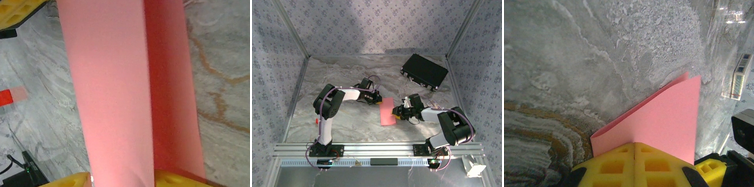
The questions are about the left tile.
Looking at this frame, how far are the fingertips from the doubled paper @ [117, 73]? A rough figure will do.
5 centimeters.
